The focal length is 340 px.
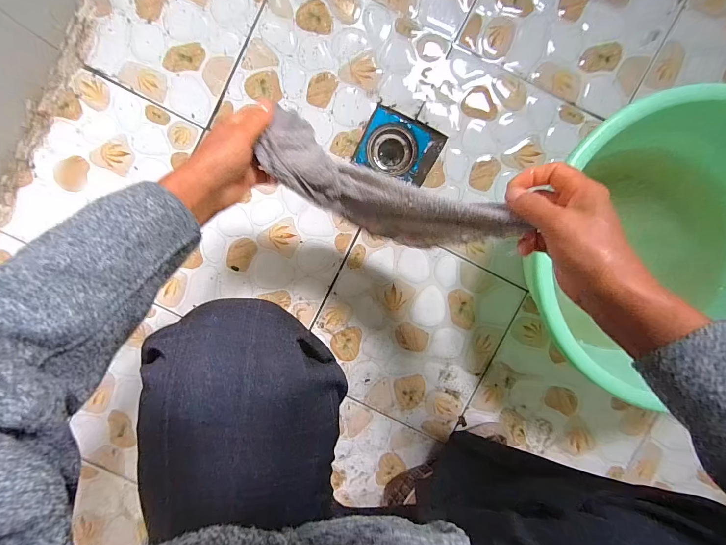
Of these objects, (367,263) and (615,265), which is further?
(367,263)

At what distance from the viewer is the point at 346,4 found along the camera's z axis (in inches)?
21.65

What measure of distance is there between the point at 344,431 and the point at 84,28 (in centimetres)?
78.7

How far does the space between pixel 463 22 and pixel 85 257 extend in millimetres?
630

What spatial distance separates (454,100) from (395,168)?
14.6 cm

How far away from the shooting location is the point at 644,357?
0.239 metres

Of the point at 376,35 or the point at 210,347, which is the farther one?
the point at 376,35

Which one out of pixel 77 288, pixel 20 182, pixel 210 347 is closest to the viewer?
pixel 210 347

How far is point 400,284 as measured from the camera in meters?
0.579

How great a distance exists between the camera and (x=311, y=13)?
21.62 inches

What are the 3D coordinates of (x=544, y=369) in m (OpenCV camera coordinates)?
(0.336, 0.181, 0.626)

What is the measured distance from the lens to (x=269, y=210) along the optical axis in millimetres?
570

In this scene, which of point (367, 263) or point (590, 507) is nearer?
point (590, 507)

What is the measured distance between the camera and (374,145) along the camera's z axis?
58.7 cm

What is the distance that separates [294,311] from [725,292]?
0.687m

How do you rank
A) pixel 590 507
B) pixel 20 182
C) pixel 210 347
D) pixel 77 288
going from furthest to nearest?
pixel 20 182 > pixel 590 507 > pixel 77 288 > pixel 210 347

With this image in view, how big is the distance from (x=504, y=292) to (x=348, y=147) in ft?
1.180

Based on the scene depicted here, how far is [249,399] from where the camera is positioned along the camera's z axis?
18.6 cm

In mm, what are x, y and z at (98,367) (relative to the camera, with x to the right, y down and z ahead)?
(-208, 75, 259)

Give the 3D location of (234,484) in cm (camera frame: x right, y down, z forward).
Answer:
(-7.7, 12.8, 19.9)

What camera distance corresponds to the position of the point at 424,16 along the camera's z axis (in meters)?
0.559

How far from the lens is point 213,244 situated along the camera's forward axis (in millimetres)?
567

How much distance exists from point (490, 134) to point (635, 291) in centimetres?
42.8
